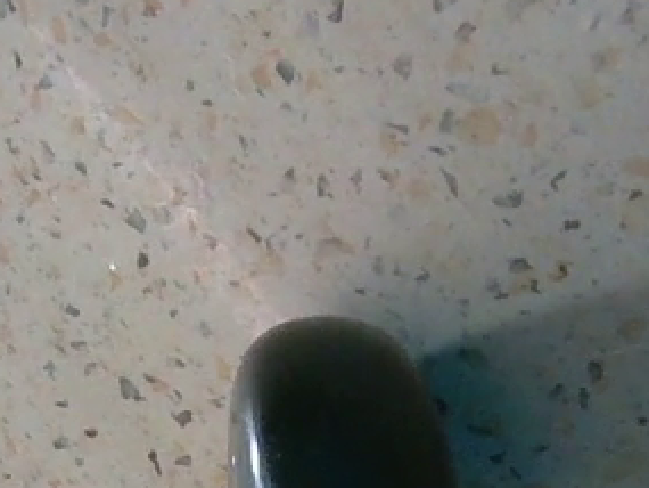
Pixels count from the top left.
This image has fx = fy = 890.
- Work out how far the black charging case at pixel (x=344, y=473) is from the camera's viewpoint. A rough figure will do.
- approx. 80 millimetres
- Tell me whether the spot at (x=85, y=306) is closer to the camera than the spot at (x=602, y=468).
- no
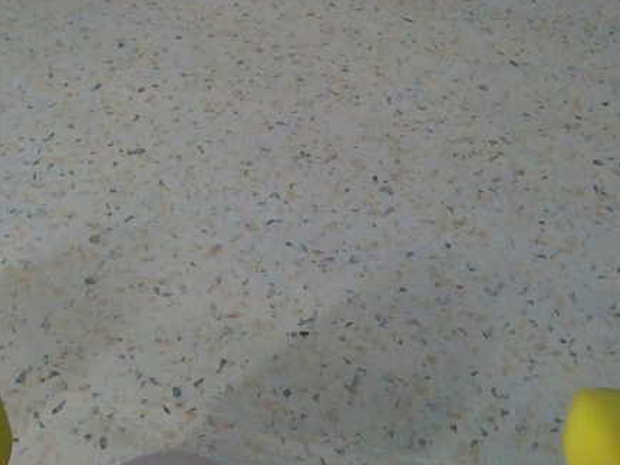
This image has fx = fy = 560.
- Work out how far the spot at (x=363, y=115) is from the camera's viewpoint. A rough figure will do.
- approx. 245 millimetres
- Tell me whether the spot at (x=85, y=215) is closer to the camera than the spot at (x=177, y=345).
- no
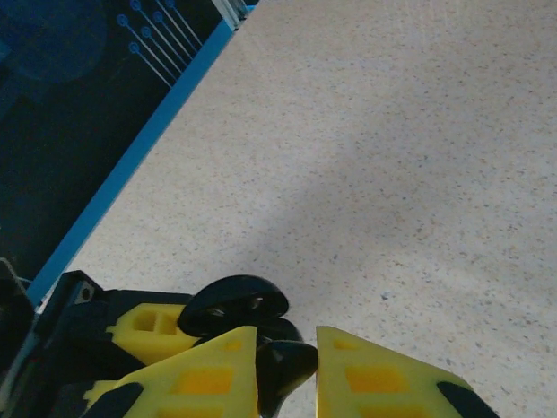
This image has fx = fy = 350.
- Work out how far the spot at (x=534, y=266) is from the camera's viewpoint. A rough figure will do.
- approx. 280 millimetres
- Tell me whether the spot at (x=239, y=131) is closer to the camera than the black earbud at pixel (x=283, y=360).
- no
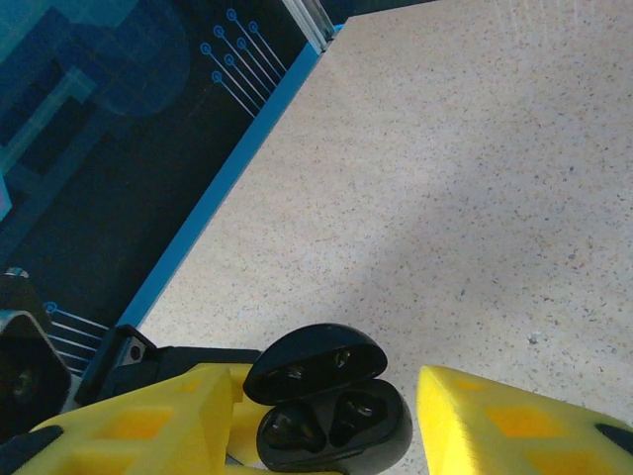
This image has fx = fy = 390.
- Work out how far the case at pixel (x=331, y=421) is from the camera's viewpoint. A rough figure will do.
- approx. 116 millimetres
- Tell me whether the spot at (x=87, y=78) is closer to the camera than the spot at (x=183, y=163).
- yes
